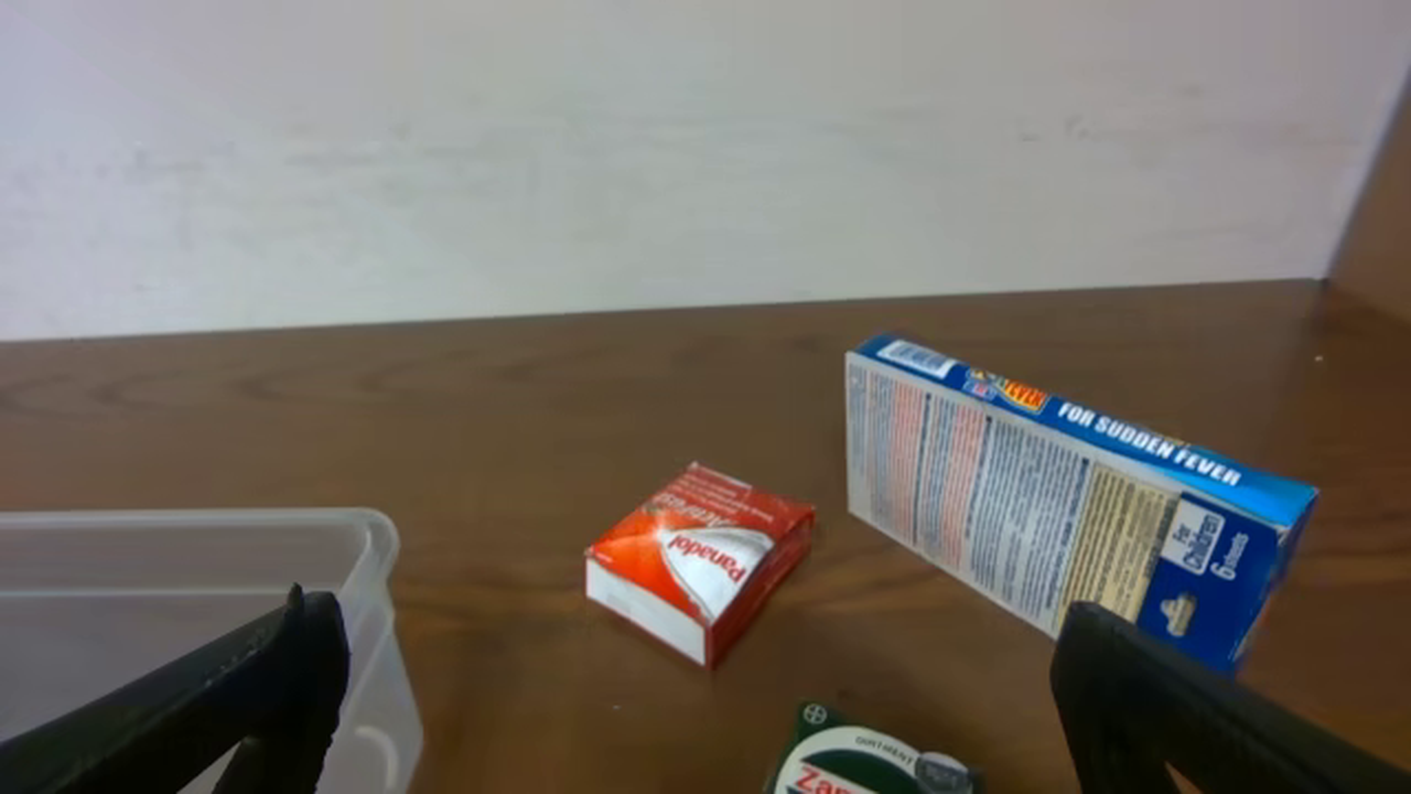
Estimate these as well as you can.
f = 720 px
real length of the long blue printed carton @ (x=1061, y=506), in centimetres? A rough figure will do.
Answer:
17
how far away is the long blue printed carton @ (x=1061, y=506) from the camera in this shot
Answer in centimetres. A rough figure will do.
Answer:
27
